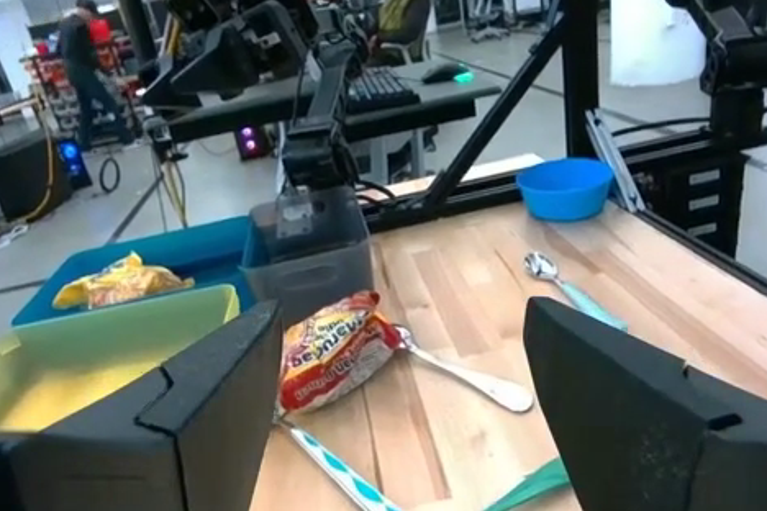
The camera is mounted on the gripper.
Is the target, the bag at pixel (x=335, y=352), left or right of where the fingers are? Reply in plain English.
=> The lateral correction needed for the bag at pixel (x=335, y=352) is to the left.
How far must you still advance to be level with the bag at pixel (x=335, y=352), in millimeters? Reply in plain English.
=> Counting only the direction the gripper points, the bag at pixel (x=335, y=352) is ahead of the jaw tips by 269 millimeters.
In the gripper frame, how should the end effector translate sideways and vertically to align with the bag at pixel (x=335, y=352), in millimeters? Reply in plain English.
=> Aligning the claw with the bag at pixel (x=335, y=352) in the gripper frame takes 29 millimeters left and 184 millimeters down.
